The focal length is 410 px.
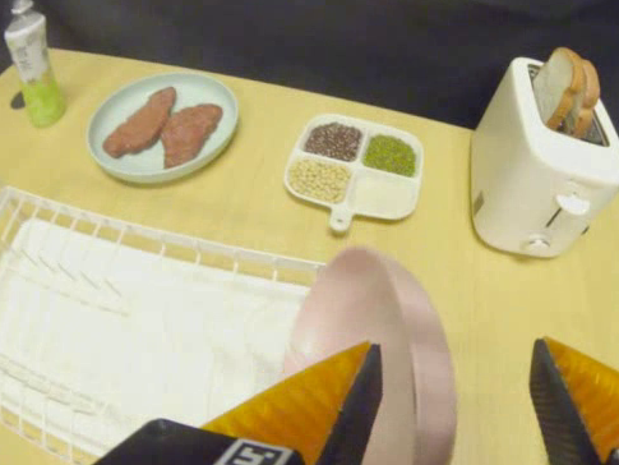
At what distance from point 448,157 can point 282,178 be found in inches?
9.27

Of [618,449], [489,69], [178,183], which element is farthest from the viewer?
[489,69]

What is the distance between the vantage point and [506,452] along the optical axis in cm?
30.0

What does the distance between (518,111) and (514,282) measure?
21.9 cm

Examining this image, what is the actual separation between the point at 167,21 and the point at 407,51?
41.0 centimetres

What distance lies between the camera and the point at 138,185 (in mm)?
468

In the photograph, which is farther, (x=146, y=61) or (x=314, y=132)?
(x=146, y=61)

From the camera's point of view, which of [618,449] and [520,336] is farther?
[520,336]

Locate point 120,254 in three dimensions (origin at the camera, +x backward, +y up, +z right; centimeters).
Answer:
(-39.3, -3.1, -20.2)

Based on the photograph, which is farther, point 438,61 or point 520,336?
point 438,61

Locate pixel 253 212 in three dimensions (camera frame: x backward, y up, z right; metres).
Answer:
(-0.457, 0.023, -0.064)

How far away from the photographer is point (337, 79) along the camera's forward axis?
0.618 m

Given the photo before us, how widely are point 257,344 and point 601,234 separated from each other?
470mm

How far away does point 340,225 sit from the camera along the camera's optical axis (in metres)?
0.437

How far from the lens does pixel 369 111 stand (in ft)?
1.945

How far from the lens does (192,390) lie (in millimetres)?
327

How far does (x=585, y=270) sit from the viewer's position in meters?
0.424

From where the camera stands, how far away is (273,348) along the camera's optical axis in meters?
0.355

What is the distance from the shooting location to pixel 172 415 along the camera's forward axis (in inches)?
12.22

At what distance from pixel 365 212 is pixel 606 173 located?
0.260 metres

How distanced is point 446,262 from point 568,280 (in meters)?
0.157

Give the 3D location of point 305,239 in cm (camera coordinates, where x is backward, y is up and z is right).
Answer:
(-44.0, -0.9, -0.4)

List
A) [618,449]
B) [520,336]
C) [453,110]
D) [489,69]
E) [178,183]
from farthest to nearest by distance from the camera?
1. [453,110]
2. [489,69]
3. [178,183]
4. [520,336]
5. [618,449]
